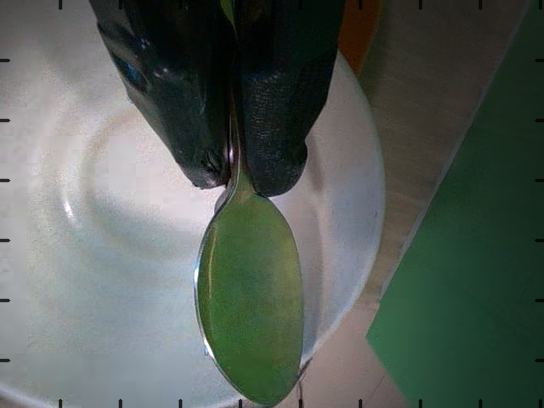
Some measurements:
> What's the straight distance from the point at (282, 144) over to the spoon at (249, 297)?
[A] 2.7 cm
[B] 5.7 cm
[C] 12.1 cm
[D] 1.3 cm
B
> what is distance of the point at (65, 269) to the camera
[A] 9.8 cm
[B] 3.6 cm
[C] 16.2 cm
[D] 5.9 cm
C
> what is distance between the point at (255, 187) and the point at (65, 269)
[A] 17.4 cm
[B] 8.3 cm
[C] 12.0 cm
C
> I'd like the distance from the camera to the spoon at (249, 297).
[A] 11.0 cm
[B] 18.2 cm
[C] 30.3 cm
A
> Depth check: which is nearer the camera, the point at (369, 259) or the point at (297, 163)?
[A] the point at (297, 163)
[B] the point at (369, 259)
A
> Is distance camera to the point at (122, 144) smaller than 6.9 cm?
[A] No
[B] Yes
A
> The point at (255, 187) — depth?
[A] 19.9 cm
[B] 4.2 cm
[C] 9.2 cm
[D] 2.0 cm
C
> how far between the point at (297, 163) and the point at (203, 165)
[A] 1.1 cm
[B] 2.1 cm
B
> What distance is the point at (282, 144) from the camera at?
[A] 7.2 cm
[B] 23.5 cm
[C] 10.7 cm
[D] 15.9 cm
A
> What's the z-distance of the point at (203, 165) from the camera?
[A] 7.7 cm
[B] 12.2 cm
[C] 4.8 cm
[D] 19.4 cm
A
